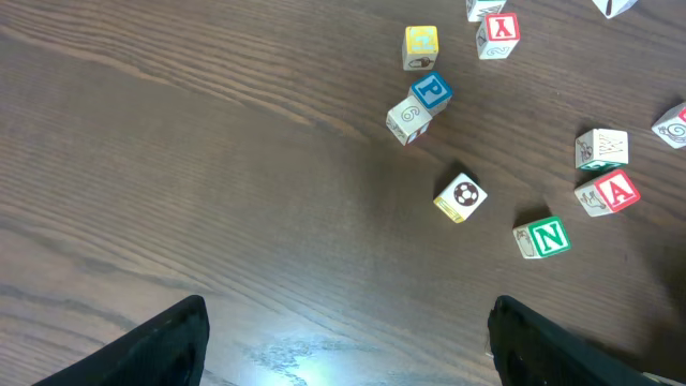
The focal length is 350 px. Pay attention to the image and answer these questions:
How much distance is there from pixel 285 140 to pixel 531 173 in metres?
0.241

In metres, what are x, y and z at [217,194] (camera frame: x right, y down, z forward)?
(-0.125, 0.001, 0.340)

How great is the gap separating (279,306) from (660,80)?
1.431 ft

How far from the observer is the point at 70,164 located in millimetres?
353

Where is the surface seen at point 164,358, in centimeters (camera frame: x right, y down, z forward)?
(-4.0, 3.7, 7.7)

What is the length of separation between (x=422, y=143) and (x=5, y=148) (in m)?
0.431

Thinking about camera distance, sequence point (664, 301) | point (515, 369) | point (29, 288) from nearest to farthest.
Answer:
1. point (515, 369)
2. point (664, 301)
3. point (29, 288)

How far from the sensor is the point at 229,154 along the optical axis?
1.143 feet

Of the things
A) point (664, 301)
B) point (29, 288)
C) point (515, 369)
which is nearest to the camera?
point (515, 369)

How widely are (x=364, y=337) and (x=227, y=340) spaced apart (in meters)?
0.124

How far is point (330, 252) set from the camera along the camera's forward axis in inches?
12.79

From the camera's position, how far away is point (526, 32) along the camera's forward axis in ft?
1.194

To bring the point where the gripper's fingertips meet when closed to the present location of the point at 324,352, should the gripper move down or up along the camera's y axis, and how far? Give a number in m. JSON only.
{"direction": "down", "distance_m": 0.107}

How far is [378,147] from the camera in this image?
344mm

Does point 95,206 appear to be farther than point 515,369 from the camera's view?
Yes

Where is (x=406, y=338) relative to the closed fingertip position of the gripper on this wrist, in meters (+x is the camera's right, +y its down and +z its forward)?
(0.056, 0.094, 0.212)

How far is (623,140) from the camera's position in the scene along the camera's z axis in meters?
0.305

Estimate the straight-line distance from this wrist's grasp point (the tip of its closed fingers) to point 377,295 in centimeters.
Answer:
23.0

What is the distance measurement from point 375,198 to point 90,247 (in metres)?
0.280

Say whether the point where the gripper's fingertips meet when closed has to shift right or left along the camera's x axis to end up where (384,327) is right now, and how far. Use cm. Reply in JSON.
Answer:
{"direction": "right", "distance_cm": 3.6}

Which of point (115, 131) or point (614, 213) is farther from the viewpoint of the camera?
point (115, 131)

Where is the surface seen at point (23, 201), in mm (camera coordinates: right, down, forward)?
(-324, 8, 347)

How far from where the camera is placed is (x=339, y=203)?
0.334 meters

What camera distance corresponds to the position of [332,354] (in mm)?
307

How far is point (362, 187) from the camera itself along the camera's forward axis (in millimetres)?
336

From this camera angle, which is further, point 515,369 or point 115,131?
point 115,131

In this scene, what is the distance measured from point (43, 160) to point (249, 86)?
22.5 centimetres
